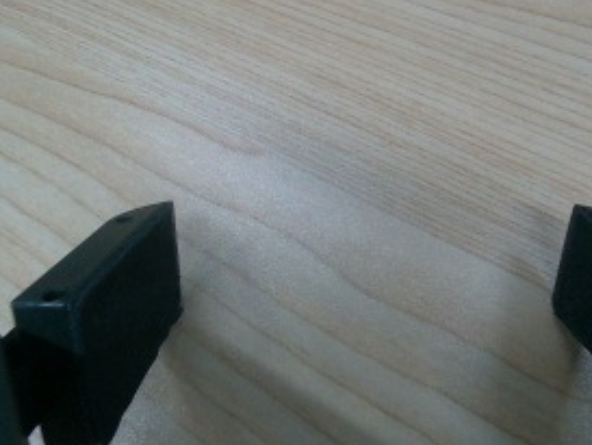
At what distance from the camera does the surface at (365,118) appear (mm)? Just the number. 121
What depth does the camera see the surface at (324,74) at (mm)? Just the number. 128
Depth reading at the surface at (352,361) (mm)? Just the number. 95
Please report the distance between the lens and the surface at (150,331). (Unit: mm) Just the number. 79
